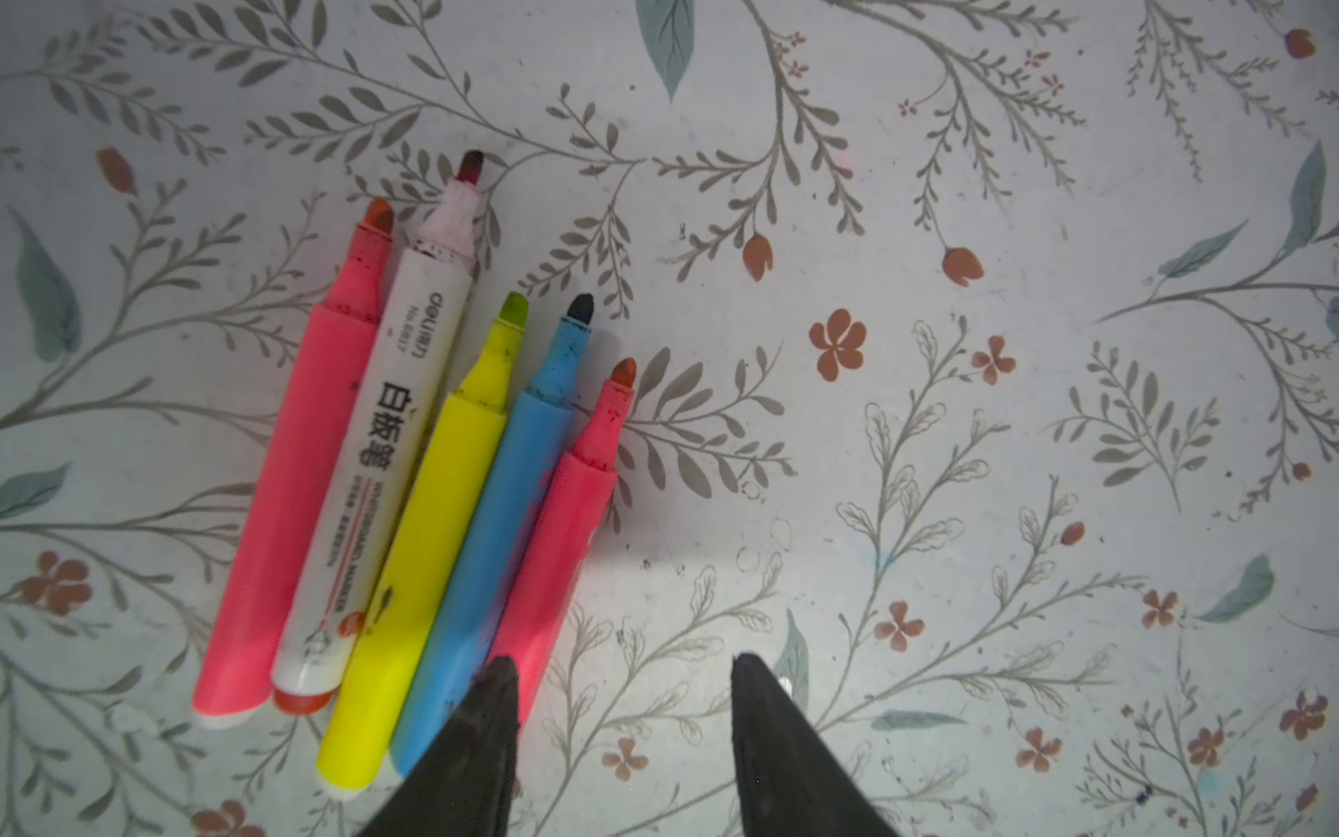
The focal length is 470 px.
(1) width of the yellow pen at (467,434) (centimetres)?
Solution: 1.4 cm
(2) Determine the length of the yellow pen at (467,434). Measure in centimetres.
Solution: 11.9 cm
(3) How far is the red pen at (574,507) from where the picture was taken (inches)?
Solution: 4.4 in
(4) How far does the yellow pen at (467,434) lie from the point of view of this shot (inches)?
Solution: 4.3 in
